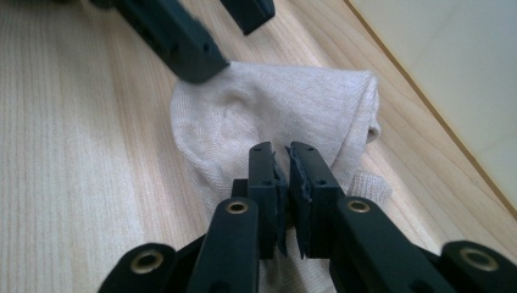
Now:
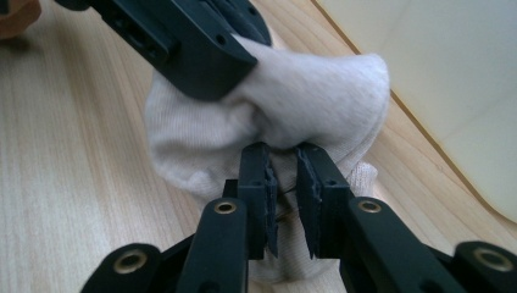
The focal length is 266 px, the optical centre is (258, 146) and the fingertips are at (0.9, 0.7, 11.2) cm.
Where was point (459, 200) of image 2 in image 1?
[494, 216]
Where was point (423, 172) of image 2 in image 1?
[456, 184]
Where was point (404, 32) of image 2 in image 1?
[445, 41]
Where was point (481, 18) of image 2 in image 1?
out of view
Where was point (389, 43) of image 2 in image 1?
[429, 51]
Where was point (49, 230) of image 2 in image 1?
[88, 210]
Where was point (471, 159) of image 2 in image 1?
[510, 174]
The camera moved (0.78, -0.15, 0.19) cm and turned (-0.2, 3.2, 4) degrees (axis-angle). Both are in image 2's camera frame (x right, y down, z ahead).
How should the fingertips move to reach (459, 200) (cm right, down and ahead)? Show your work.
Same point in image 1: (494, 216)
Lens distortion: small
Corrected for the turn = (494, 216) rotated by (0.2, -3.2, -4) degrees = (472, 196)
Shift in x = 472 - 459 = 13 px
Pixels from centre = 472 - 258 = 214 px
Depth = (focal length * move right - pixels from centre * move ahead) / shift = (266 * 0.78 - 214 * 0.19) / 13 = (207.48 - 40.66) / 13 = 166.82 / 13 = 12.8 cm
Right of the camera: about 9.8 cm
Down from the camera: about 2.7 cm
From the fingertips = (right, down, depth) - fingertips = (9.8, 2.7, 12.8) - (0.9, 0.7, 11.2) = (8.9, 2.0, 1.6) cm
Is that point where the fingertips would close? no
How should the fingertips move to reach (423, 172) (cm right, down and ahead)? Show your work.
Same point in image 1: (456, 184)
Lens distortion: small
Corrected for the turn = (456, 184) rotated by (0.2, -3.2, -4) degrees = (436, 169)
Shift in x = 436 - 423 = 13 px
Pixels from centre = 436 - 258 = 178 px
Depth = (focal length * move right - pixels from centre * move ahead) / shift = (266 * 0.78 - 178 * 0.19) / 13 = (207.48 - 33.82) / 13 = 173.66 / 13 = 13.4 cm
Right of the camera: about 8.5 cm
Down from the camera: about 1.3 cm
From the fingertips = (right, down, depth) - fingertips = (8.5, 1.3, 13.4) - (0.9, 0.7, 11.2) = (7.6, 0.6, 2.2) cm
Is that point where the fingertips would close? no
